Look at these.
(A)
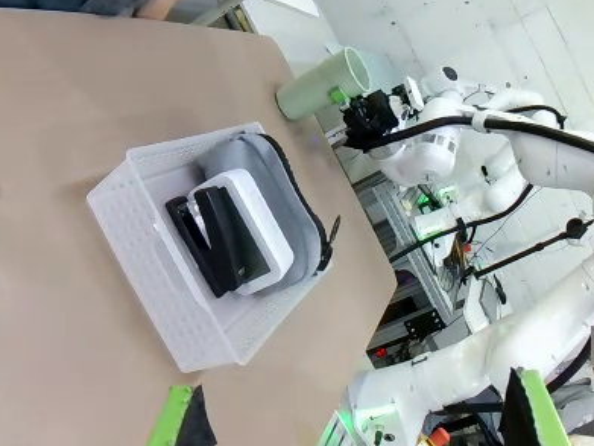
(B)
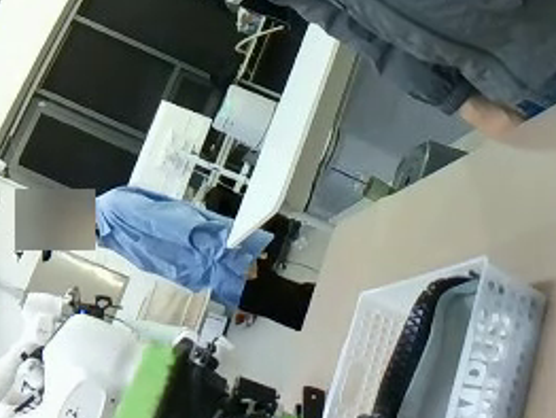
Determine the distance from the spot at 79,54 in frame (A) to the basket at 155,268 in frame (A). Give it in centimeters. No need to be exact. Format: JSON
{"answer_cm": 28}

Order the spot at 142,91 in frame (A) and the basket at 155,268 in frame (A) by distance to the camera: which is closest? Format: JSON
{"answer": "basket at 155,268 in frame (A)"}

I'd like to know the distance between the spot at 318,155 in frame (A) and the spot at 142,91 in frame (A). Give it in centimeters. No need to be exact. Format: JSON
{"answer_cm": 48}

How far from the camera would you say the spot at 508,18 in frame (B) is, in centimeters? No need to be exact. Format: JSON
{"answer_cm": 73}

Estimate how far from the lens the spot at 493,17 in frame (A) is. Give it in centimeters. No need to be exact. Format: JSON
{"answer_cm": 277}

